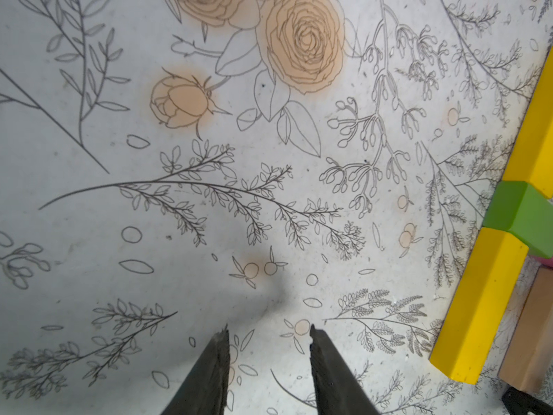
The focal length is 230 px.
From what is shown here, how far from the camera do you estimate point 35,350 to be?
0.239 ft

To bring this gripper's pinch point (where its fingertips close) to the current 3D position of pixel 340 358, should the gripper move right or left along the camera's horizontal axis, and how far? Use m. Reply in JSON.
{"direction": "right", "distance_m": 0.025}

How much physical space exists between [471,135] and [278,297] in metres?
0.144

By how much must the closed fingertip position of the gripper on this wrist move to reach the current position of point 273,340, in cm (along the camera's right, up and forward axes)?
(0.4, -0.8, 1.4)

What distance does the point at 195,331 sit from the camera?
0.094m

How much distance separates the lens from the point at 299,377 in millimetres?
118

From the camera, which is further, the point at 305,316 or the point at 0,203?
the point at 305,316

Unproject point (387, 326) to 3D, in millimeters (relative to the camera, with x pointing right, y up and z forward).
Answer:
(64, -65, 139)

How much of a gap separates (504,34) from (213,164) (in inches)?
7.26

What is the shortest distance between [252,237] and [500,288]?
0.161m

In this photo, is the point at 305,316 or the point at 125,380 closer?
the point at 125,380

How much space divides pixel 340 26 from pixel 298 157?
0.182 ft

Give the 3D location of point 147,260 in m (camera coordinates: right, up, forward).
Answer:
(-0.048, -0.018, 0.083)

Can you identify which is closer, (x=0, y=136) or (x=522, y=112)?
(x=0, y=136)

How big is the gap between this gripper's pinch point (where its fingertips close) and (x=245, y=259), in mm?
31

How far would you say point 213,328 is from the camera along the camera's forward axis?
3.79 inches

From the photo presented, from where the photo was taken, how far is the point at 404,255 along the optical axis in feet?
0.447

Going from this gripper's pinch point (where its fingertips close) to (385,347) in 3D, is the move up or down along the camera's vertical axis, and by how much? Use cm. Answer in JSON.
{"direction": "down", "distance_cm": 2.6}

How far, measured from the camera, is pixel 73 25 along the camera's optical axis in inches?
2.64

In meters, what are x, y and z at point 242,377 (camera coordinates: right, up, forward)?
(-0.016, -0.072, 0.104)

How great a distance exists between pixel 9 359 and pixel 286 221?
0.105m

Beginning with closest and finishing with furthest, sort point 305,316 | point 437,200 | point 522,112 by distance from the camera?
point 305,316, point 437,200, point 522,112

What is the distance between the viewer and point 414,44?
0.119 metres

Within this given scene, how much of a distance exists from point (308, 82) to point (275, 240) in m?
0.064

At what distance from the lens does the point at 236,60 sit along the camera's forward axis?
87 mm

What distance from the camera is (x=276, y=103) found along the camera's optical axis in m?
0.095

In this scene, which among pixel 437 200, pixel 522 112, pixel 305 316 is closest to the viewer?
pixel 305 316
